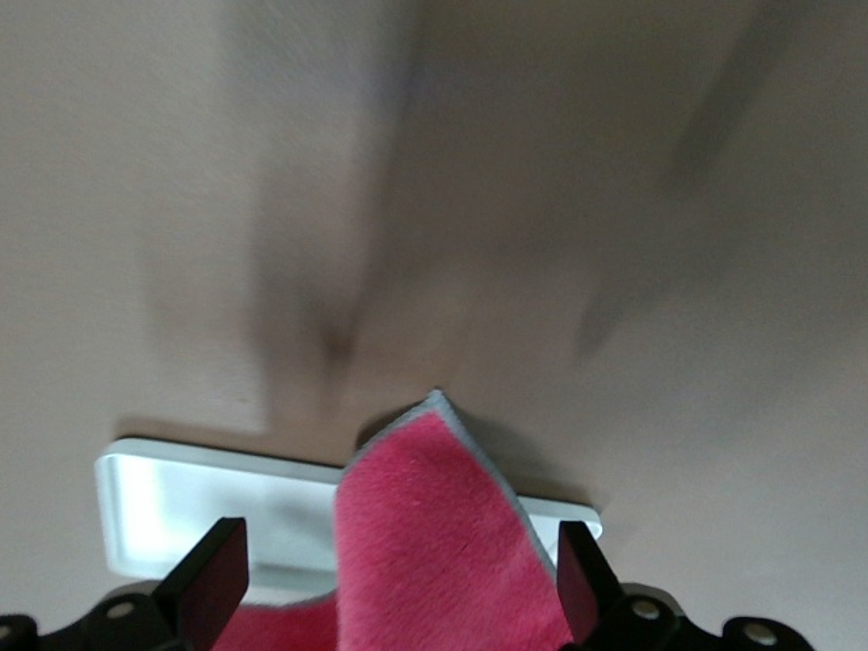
Q: Would it be wrong to say the part of the small white flat tray located at (205, 495) is in the left half of the picture?
A: no
Q: To keep the part of the small white flat tray located at (205, 495) in the shot while discarding one half, right or left, which half goes?
A: right
